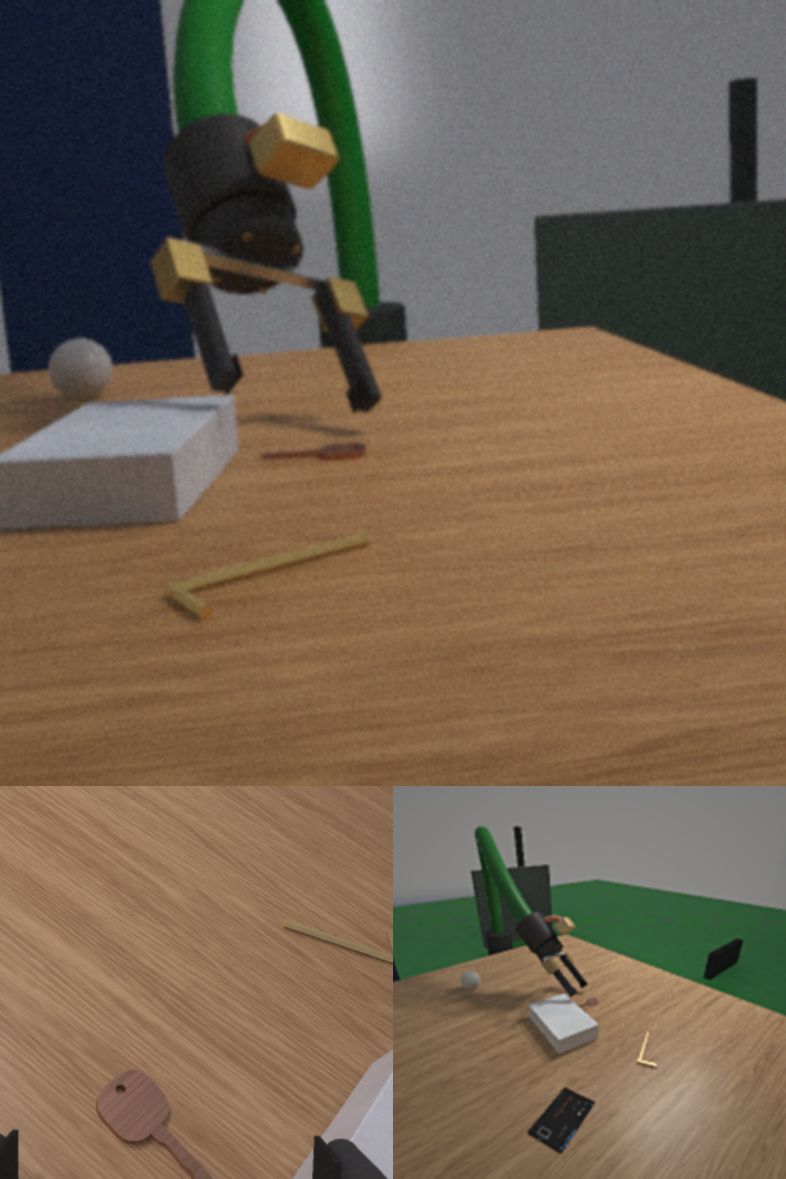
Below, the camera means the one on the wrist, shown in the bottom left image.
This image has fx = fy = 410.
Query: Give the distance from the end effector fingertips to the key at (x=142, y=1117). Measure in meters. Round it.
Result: roughly 0.03 meters
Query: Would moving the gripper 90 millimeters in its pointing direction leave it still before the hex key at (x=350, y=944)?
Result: Yes
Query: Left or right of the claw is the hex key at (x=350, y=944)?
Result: Should be right.
